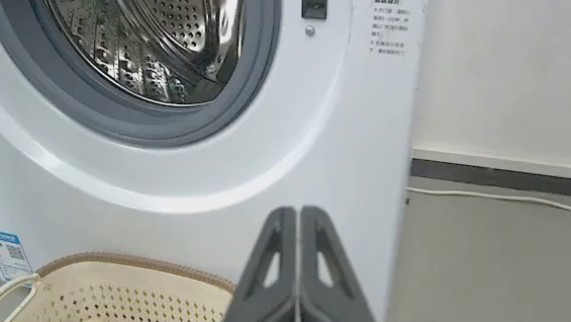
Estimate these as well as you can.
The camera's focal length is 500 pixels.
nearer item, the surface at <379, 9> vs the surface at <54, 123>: The surface at <379, 9>.
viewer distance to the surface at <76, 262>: 65 cm.
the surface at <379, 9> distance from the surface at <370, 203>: 19 cm.
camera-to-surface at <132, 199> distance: 61 cm.
